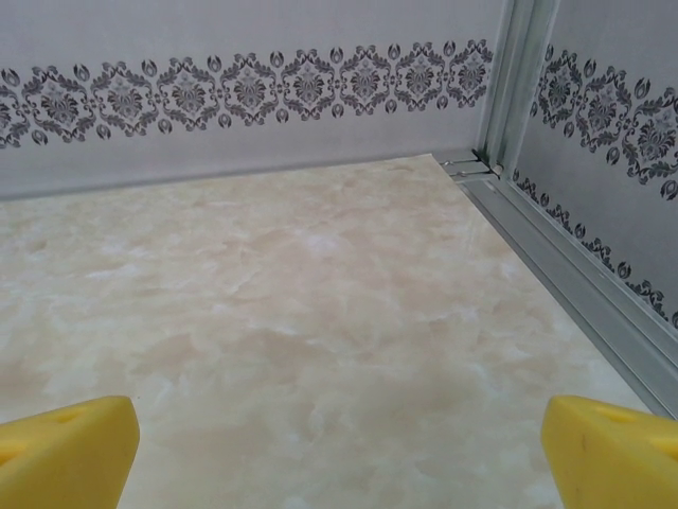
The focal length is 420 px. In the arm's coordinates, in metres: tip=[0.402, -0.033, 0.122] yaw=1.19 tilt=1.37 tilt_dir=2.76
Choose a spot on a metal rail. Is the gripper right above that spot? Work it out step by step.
Metal rail: pixel (572, 265)
Where the gripper would land: below the image
Gap right in the image ~ 0.209 m
Gap up in the image ~ 0.237 m
Image right, in the arm's axes = (cos(yaw), sin(yaw)) = (cos(1.19), sin(1.19)) = (0.372, 0.928)
Image up, in the arm's axes = (-sin(yaw), cos(yaw)) = (-0.928, 0.372)
Move = gap right * image right + gap up * image up = 0.209 * (0.372, 0.928) + 0.237 * (-0.928, 0.372) = (-0.142, 0.282) m
New position = tip + move = (0.402, -0.033) + (-0.142, 0.282) = (0.260, 0.249) m
Distance to move = sqrt((-0.142)**2 + 0.282**2) = 0.316 m
Lined up (within 0.02 m)? 0.316 >= 0.02, so no
